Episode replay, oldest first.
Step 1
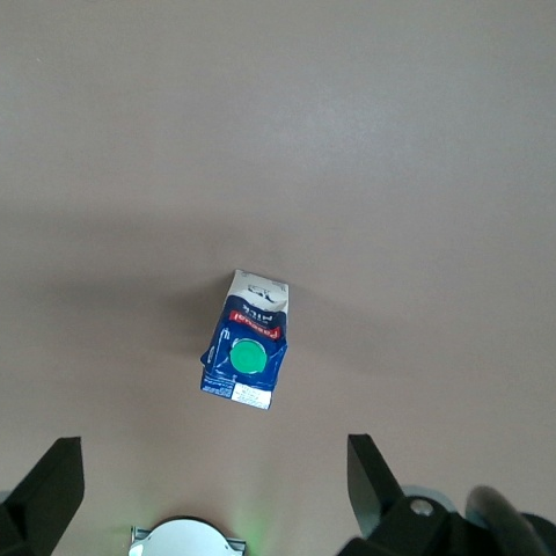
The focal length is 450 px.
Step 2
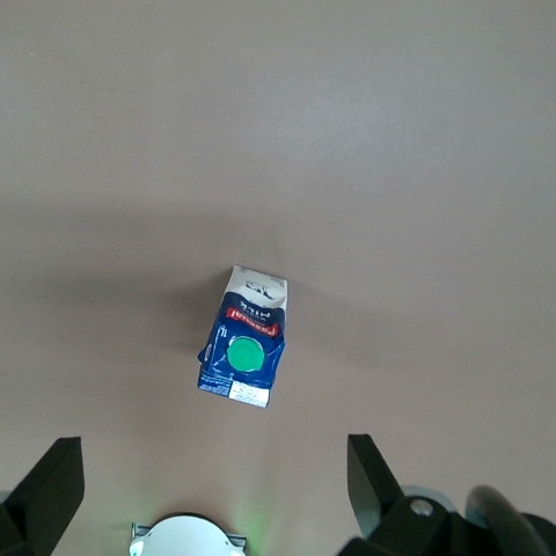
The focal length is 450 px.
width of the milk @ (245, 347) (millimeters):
73
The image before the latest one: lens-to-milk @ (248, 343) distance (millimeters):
426
